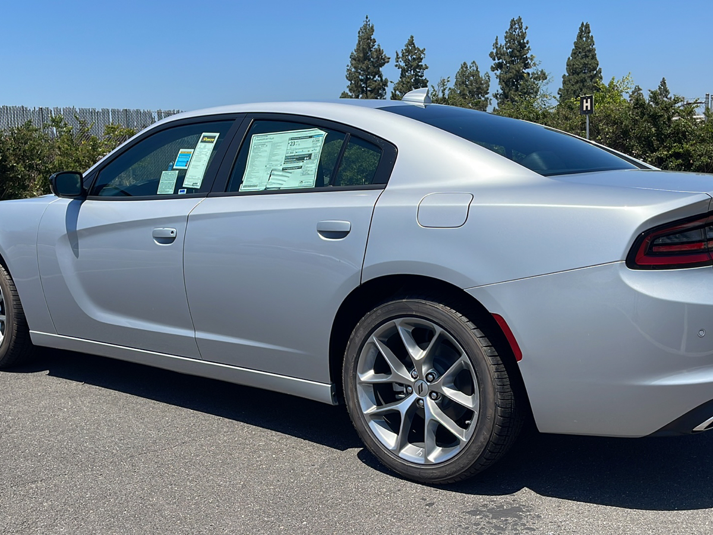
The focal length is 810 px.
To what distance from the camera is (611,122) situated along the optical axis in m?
18.2

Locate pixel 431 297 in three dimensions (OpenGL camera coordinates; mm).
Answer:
(295, -118, -3162)

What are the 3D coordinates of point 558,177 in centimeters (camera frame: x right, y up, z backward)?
(82, 36, -325)

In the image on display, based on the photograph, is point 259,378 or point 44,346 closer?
point 259,378

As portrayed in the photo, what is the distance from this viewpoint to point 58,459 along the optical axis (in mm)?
3633

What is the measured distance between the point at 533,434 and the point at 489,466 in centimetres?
79

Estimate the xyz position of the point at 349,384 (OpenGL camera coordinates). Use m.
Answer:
(-0.03, -0.50, -3.43)

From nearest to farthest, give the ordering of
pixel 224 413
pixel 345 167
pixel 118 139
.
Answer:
pixel 345 167 → pixel 224 413 → pixel 118 139

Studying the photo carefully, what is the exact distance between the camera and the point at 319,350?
11.5 ft

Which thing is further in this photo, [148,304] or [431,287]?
[148,304]

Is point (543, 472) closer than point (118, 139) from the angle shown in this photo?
Yes

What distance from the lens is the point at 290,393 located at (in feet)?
12.1

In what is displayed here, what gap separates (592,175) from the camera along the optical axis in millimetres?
3382

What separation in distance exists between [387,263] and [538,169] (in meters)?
0.76

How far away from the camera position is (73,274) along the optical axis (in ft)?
14.7

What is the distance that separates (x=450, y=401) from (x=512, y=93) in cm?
6273

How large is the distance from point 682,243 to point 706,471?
1.11m

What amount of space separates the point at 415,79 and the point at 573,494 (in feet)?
207

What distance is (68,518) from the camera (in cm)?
304

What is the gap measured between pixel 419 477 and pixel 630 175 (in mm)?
1531

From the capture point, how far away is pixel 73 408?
14.4ft

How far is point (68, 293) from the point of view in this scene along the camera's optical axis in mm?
4518

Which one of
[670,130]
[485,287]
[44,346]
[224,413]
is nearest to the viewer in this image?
[485,287]
